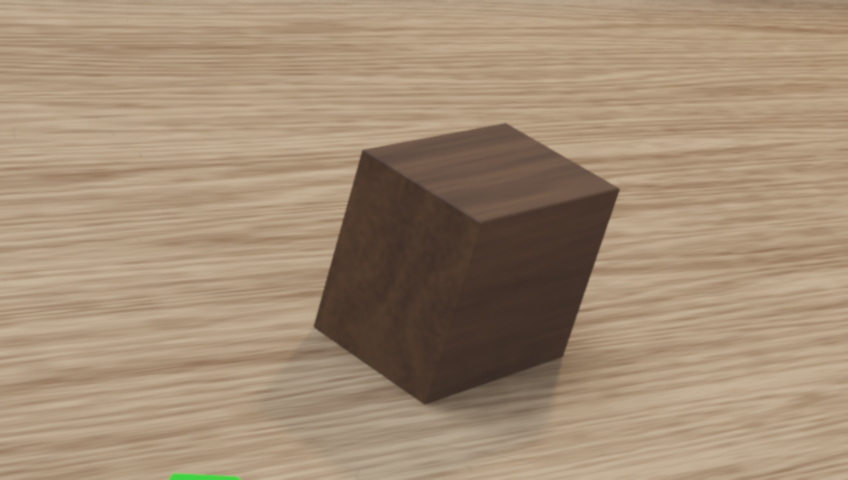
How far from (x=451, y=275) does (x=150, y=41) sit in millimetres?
297

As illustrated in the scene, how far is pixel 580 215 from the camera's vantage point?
0.66 m

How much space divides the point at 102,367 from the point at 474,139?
15.5 cm

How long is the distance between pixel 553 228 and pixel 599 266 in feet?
0.44

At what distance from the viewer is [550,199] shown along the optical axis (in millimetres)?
646

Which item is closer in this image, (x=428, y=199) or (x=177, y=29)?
(x=428, y=199)

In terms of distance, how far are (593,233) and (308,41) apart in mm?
293

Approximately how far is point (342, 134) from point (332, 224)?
0.305 ft

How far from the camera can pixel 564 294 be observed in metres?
0.68

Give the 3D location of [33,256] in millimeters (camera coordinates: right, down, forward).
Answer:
(-133, 6, 663)

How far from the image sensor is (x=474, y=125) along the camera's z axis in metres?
0.89

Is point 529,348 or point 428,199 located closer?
point 428,199

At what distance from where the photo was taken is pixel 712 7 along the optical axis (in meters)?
1.17

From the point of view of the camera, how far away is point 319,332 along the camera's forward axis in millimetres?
669

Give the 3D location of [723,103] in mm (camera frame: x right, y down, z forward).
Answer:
(156, -71, 1011)

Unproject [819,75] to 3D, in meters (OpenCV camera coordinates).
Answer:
(0.224, -0.093, 1.101)

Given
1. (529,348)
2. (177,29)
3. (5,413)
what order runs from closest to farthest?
(5,413), (529,348), (177,29)

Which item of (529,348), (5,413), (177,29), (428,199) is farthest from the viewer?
(177,29)

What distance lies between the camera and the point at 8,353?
0.60m

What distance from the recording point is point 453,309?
62.8 cm

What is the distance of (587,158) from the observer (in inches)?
34.92

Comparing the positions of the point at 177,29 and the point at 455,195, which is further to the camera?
the point at 177,29

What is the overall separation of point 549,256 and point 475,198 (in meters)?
0.04
